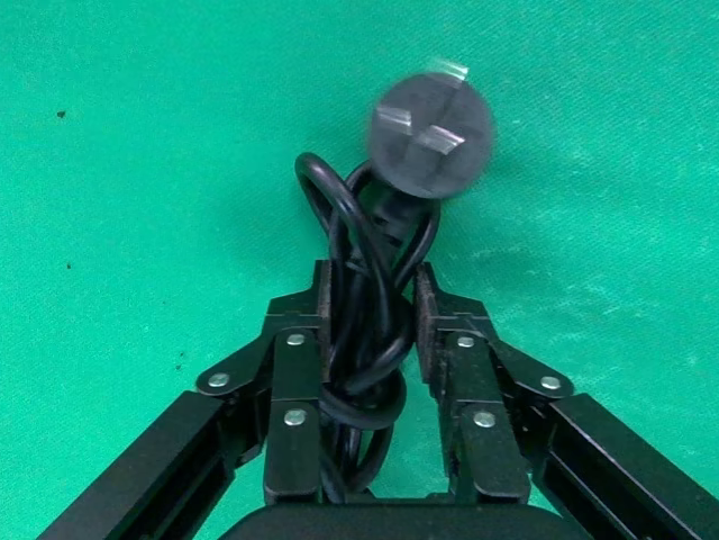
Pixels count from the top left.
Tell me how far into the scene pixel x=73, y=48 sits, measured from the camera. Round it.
I'd estimate 17 centimeters.
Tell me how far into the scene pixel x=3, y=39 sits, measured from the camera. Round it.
I'd estimate 17 centimeters.
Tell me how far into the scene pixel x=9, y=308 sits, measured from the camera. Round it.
I'd estimate 19 centimeters.
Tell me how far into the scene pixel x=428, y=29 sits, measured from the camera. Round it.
I'd estimate 16 centimeters.
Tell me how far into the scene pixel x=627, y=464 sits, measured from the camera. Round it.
I'd estimate 9 centimeters.
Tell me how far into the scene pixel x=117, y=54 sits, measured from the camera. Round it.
I'd estimate 17 centimeters.
